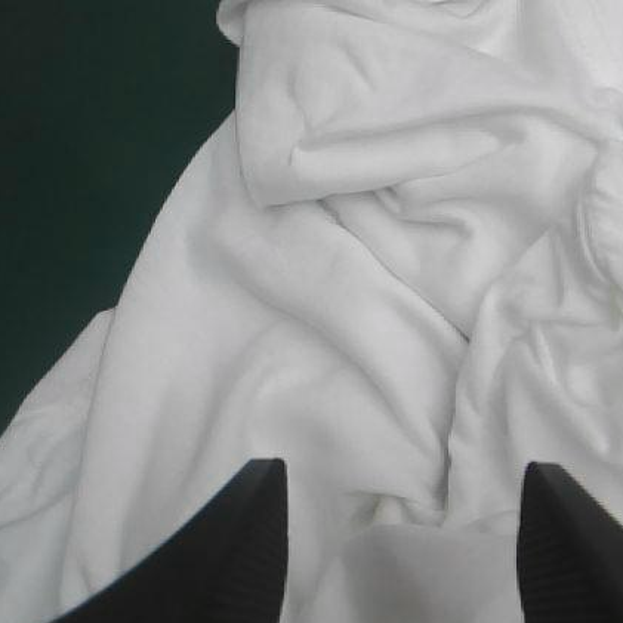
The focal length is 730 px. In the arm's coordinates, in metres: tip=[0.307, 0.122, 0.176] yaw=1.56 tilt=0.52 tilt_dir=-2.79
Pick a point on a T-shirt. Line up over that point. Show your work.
T-shirt: at (426, 295)
Where the gripper would land: (457, 474)
Error right in the picture ≈ -0.010 m
Error up in the picture ≈ 0.051 m
Picture right, in the arm's axes = (cos(yaw), sin(yaw)) = (cos(1.56), sin(1.56)) = (0.011, 1.000)
Picture up, in the arm's axes = (-sin(yaw), cos(yaw)) = (-1.000, 0.011)
Move = error right · picture right + error up · picture up = -0.010 · (0.011, 1.000) + 0.051 · (-1.000, 0.011) = (-0.051, -0.009) m
New position = tip + move = (0.307, 0.122) + (-0.051, -0.009) = (0.256, 0.113) m
Distance to move = √((-0.051)² + (-0.009)²) = 0.052 m
Lined up already (within 0.02 m)? 0.052 ≥ 0.02, so no
